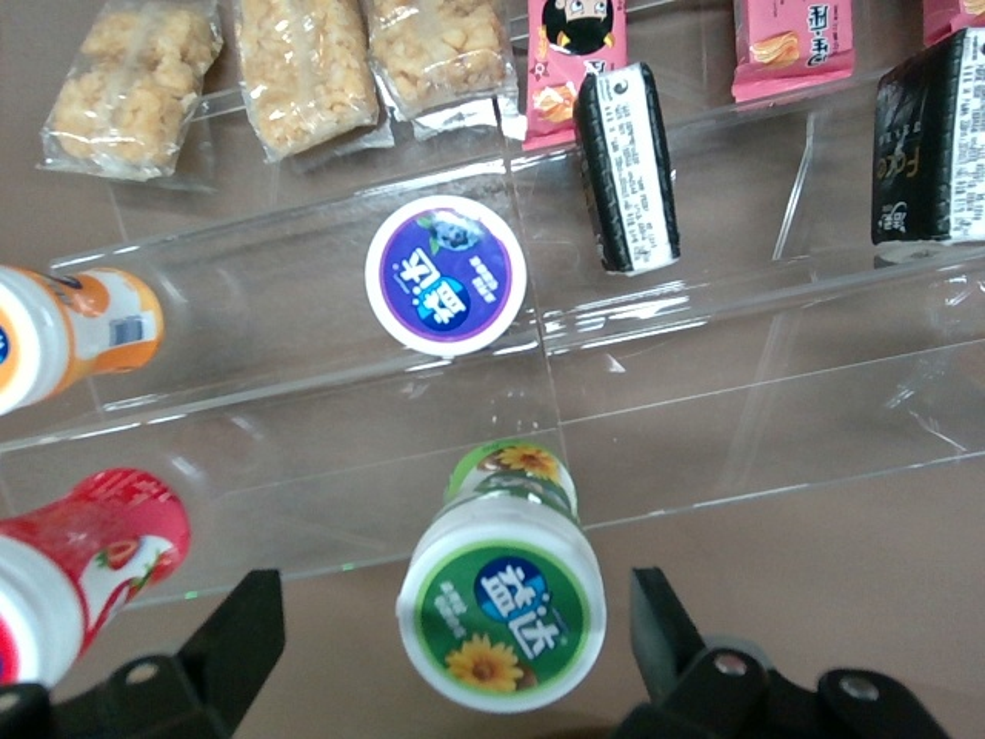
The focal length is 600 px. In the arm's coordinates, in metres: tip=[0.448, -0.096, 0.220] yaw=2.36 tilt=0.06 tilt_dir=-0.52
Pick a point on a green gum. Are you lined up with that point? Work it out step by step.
Green gum: pixel (504, 602)
Spot straight below the gripper: (462, 574)
Offset right in the image ≈ 0.011 m
Offset up in the image ≈ -0.006 m
Image right, in the arm's axes = (cos(yaw), sin(yaw)) = (cos(2.36), sin(2.36)) = (-0.710, 0.704)
Image up, in the arm's axes = (-sin(yaw), cos(yaw)) = (-0.704, -0.710)
Move = offset right * image right + offset up * image up = 0.011 * (-0.710, 0.704) + (-0.006) * (-0.704, -0.710) = (-0.004, 0.012) m
New position = tip + move = (0.448, -0.096) + (-0.004, 0.012) = (0.444, -0.084) m
Distance to move = sqrt((-0.004)^2 + 0.012^2) = 0.013 m
Lined up (within 0.02 m)? 0.013 < 0.02, so yes
